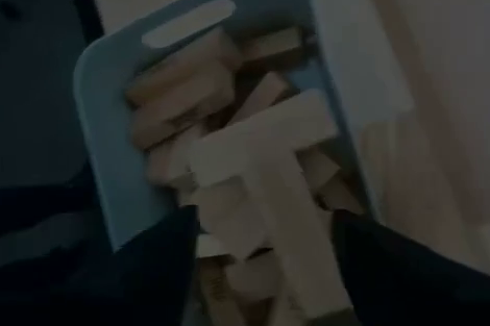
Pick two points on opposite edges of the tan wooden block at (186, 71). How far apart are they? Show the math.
True size ≈ 7.5 cm
Endpoints: (134, 103), (234, 43)
Apparent size = √((234 − 134)² + (103 − 43)²) = 117 px
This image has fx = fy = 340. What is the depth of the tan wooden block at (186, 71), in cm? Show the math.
Depth = focal length × true size / apparent size = 340 × 7.5 / 117 = 21.8 cm
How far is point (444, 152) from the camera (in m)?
0.206
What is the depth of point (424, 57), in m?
0.210
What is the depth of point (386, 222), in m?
0.215
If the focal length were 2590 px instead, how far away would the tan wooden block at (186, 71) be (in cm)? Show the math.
Depth = focal length × true size / apparent size = 2590 × 7.5 / 117 = 166.0 cm
